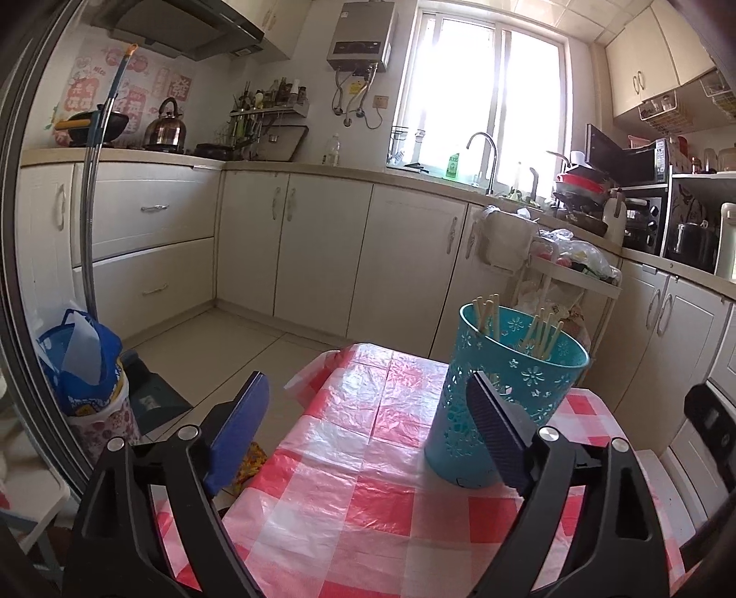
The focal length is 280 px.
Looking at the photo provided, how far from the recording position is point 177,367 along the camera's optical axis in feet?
2.918

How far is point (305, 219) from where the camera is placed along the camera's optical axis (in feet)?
3.735

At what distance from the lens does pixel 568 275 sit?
0.704 m

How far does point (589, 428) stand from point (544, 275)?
57.1cm

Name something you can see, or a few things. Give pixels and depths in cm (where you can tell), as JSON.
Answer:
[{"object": "red-and-white checked tablecloth", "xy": [350, 483], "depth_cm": 21.7}, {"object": "mop handle", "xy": [92, 184]}, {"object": "teal perforated holder", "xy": [502, 391]}, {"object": "blue bag", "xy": [78, 364]}]

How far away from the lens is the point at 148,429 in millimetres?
580

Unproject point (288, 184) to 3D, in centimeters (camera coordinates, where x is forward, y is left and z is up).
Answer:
(111.1, 33.3, 48.9)

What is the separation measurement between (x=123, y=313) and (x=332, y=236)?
36.09 inches

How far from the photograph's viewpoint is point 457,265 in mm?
1045

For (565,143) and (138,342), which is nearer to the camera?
(138,342)

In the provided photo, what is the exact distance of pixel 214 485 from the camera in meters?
0.061

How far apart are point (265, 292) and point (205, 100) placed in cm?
137.5

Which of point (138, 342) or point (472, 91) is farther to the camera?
point (472, 91)

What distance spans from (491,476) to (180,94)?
2061 millimetres

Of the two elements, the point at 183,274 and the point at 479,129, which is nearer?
the point at 183,274

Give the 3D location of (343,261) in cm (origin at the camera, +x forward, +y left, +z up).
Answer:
(115.7, 9.2, 15.2)

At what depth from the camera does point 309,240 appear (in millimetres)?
1162

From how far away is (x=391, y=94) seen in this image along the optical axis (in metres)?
1.372
